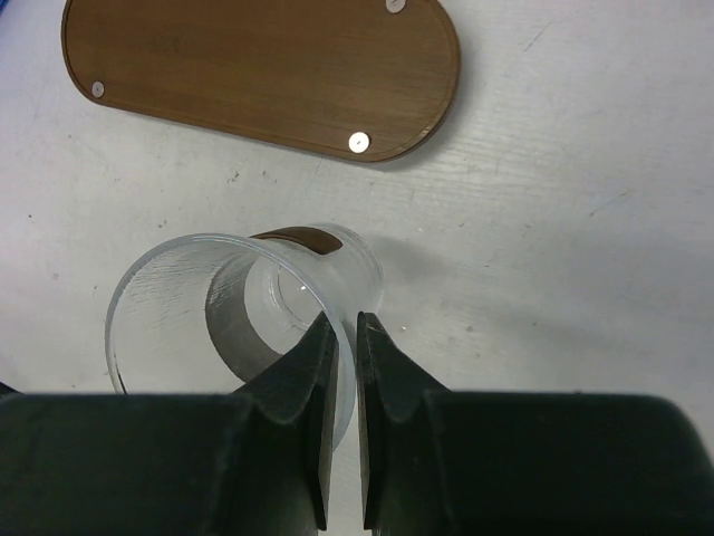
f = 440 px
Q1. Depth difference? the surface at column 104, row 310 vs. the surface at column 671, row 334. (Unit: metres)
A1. 0.158

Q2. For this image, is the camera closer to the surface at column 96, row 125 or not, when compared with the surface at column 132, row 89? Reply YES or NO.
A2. NO.

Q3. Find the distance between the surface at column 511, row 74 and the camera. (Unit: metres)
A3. 0.247

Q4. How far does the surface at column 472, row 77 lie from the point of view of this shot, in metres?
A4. 0.255

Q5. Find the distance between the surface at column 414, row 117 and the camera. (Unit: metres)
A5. 0.244

